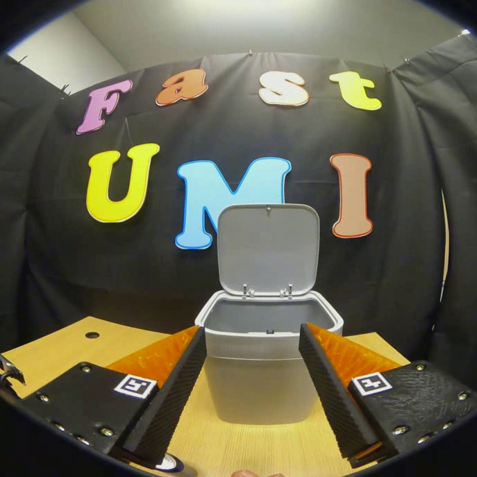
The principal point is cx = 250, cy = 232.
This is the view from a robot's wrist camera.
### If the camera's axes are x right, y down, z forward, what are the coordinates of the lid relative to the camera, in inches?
(1.2, -0.1, 15.7)

